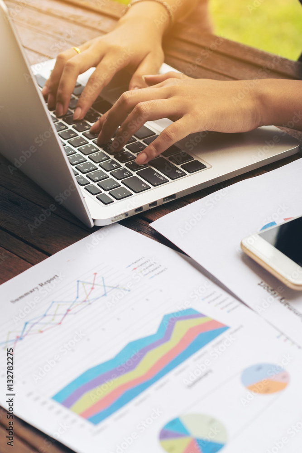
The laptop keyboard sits 652 mm from the camera.
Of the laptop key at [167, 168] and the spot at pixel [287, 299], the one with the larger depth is the laptop key at [167, 168].
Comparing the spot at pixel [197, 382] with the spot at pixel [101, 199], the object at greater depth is the spot at pixel [101, 199].
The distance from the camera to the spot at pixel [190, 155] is 665 mm.
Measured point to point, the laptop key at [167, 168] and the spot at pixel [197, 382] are 256 mm apart.
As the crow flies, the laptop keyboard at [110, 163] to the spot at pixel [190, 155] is 91 mm.
